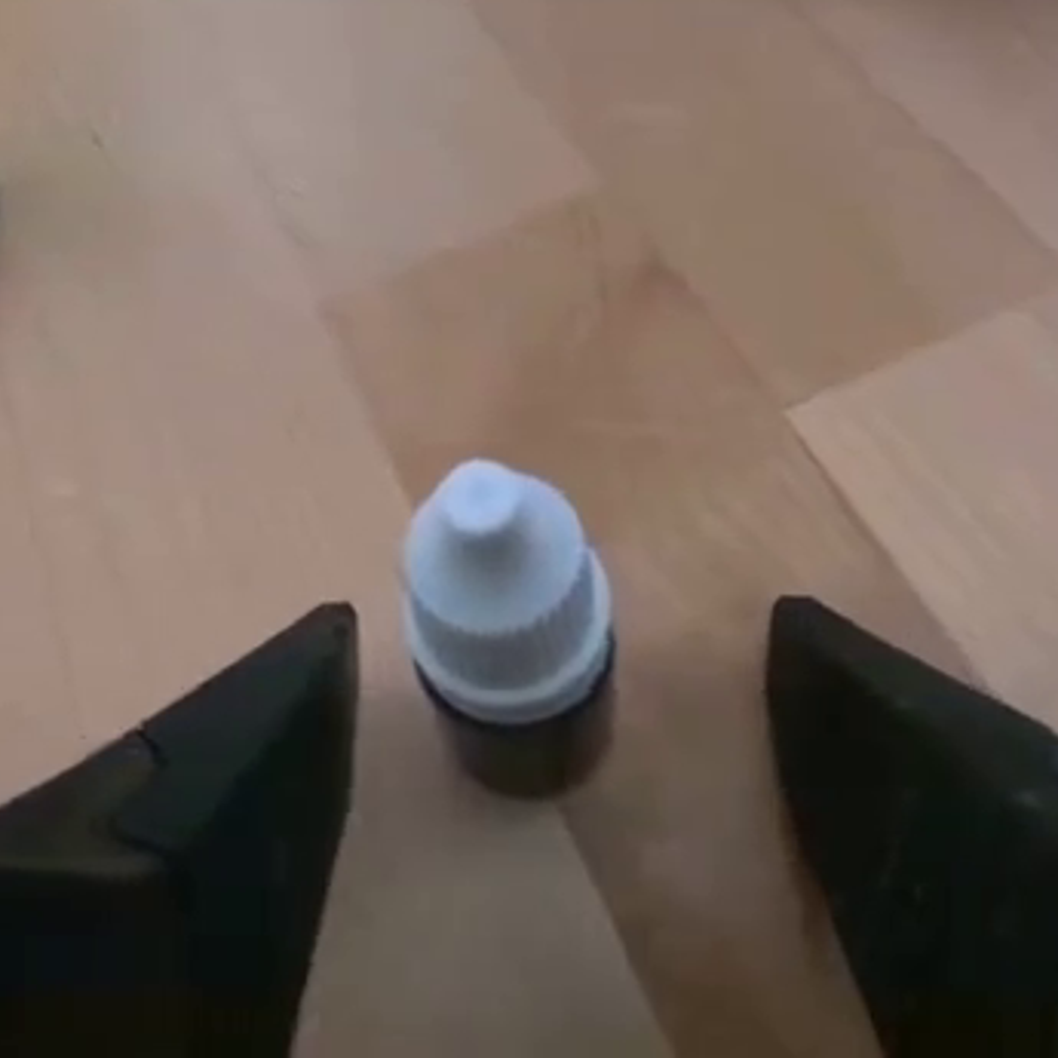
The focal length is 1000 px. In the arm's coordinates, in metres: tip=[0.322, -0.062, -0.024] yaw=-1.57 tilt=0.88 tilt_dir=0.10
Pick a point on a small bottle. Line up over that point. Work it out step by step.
Small bottle: pixel (504, 630)
Going straight down, the gripper lands at: (571, 669)
Gap right in the image ~ -0.004 m
Gap up in the image ~ -0.008 m, after correcting for the viewing angle (in raw pixels, the point is above the landing spot)
Image right, in the arm's axes = (cos(yaw), sin(yaw)) = (cos(-1.57), sin(-1.57)) = (0.001, -1.000)
Image up, in the arm's axes = (-sin(yaw), cos(yaw)) = (1.000, 0.001)
Move = gap right * image right + gap up * image up = -0.004 * (0.001, -1.000) + (-0.008) * (1.000, 0.001) = (-0.008, 0.004) m
New position = tip + move = (0.322, -0.062) + (-0.008, 0.004) = (0.314, -0.058) m
Length of the move = sqrt((-0.008)**2 + 0.004**2) = 0.009 m
Lined up before the move (within 0.02 m)? 0.009 < 0.02, so yes
